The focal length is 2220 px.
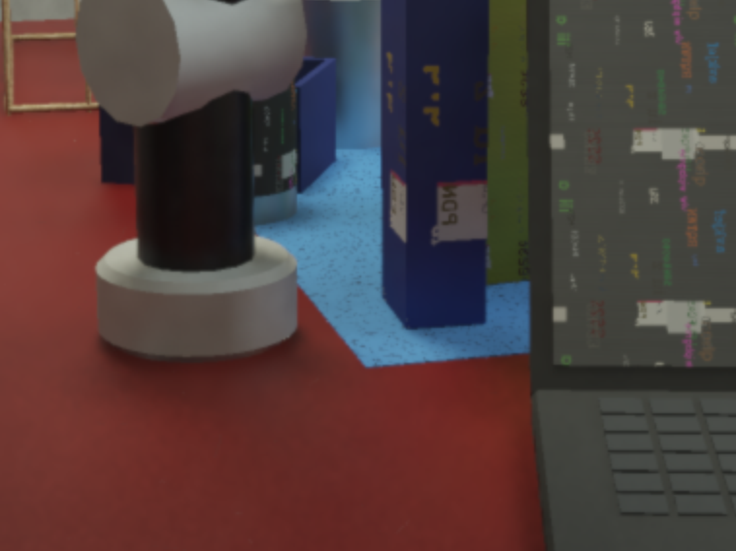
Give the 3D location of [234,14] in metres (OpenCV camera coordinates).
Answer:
(-0.055, -0.106, 0.901)

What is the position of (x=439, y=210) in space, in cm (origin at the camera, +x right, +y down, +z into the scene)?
(3.1, -2.8, 95.3)

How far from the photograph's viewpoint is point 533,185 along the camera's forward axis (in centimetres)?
88.5

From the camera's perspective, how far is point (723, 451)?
2.607 ft

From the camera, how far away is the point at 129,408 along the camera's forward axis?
0.875 m

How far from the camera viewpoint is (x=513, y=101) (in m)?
1.007

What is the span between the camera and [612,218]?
2.883 ft

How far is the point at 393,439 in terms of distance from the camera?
842 millimetres

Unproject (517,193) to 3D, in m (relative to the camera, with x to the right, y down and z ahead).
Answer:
(0.069, -0.038, 1.020)

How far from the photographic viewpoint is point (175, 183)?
92.1 centimetres

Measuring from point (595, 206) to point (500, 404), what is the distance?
0.087 meters

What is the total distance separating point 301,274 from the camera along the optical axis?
1.047 meters

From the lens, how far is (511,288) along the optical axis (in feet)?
3.363
